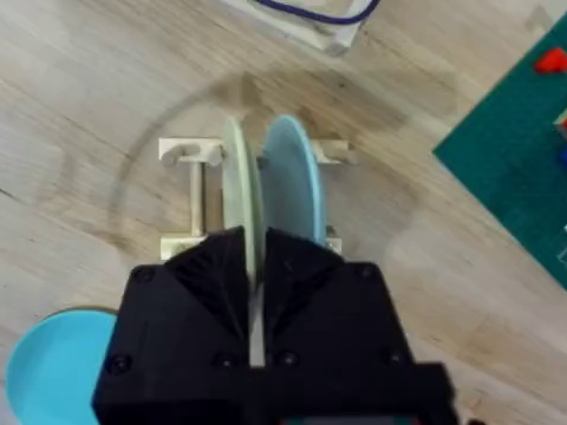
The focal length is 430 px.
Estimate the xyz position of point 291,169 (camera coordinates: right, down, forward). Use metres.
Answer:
(0.004, -0.023, 0.229)

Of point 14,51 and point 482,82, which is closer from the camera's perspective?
point 14,51

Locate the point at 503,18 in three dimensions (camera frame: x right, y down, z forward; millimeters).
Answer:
(151, -134, 307)

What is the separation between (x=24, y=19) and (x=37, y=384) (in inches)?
10.02

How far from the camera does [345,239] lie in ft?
1.06

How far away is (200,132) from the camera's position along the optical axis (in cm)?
29.3

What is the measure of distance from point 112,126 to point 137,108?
2.1 cm

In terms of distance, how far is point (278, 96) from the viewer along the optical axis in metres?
0.29

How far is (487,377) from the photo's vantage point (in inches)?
14.33

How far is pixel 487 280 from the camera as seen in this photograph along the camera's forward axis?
346mm

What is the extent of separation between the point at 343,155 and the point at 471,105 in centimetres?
10.2

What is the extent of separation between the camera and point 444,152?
319 mm

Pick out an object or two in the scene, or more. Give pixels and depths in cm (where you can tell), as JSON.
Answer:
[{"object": "small natural-wood dish rack", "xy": [197, 198], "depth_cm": 29.0}, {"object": "pale cream-yellow round plastic plate", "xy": [238, 188]}, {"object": "light-blue disc", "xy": [291, 177], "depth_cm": 23.0}]

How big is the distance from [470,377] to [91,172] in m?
0.33

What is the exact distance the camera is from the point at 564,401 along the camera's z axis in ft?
1.24

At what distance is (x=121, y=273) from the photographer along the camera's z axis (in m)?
0.30

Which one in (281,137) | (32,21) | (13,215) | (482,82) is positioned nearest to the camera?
(281,137)

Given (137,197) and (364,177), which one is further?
(364,177)
